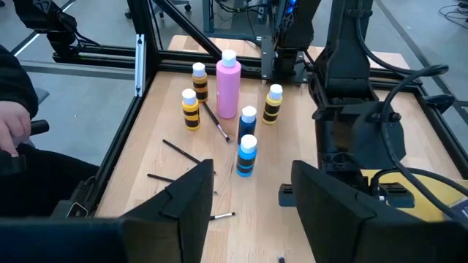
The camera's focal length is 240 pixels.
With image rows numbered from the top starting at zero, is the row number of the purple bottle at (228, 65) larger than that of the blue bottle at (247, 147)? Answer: No
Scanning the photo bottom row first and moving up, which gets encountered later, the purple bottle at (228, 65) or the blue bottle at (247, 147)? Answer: The purple bottle
